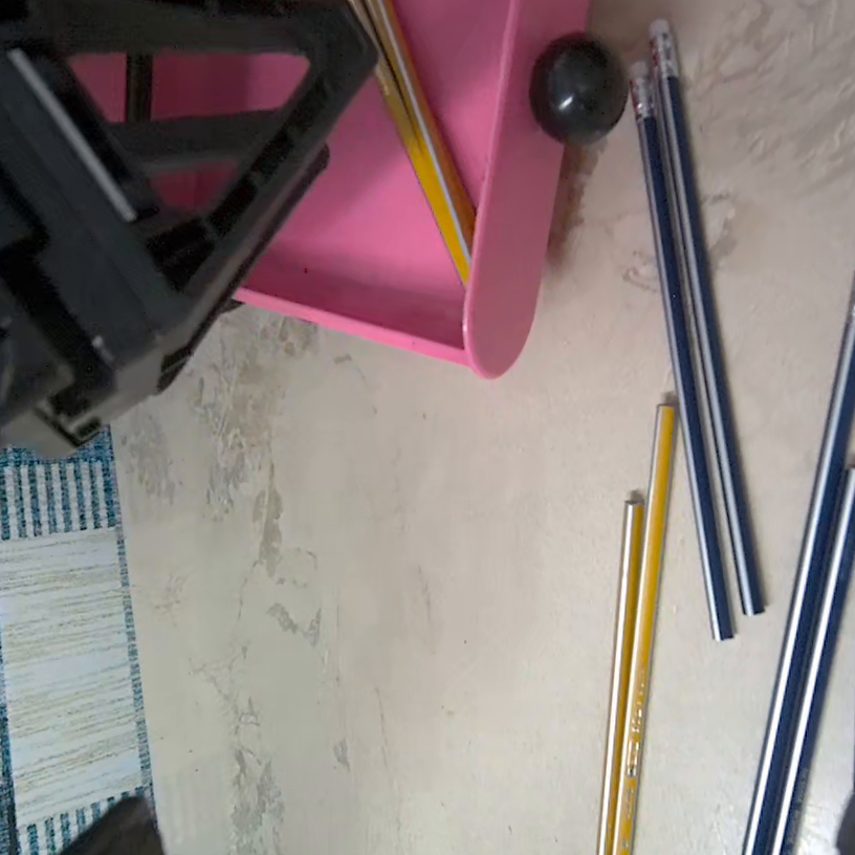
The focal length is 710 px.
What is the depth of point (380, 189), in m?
0.290
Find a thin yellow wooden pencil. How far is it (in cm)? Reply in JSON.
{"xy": [634, 507], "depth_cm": 26.6}
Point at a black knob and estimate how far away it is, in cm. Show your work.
Position in the image: (578, 96)
Edges: (541, 53), (612, 125)
Apparent size = √((612 − 541)² + (125 − 53)²) = 101 px
Real size ≈ 3.0 cm
Distance = focal length × real size / apparent size = 710 × 3.0 / 101 = 21.1 cm
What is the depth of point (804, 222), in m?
0.218
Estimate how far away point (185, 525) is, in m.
0.600
